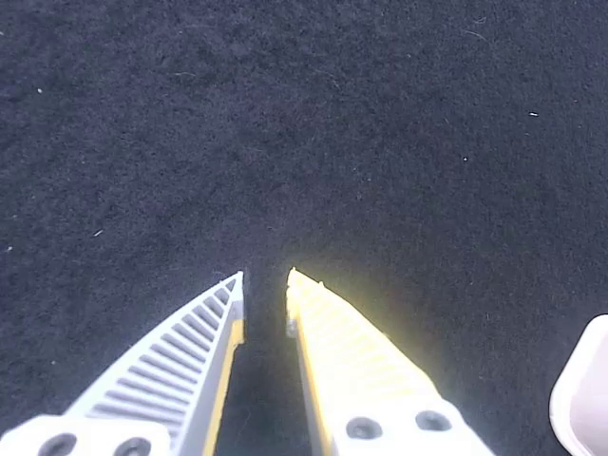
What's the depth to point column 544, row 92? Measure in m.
0.236 m

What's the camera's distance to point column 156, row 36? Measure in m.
0.169 m

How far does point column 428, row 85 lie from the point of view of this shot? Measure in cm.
21.0 cm

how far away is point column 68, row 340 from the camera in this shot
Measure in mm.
141 mm

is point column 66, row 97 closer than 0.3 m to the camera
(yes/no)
yes

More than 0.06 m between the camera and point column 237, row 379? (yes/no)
yes

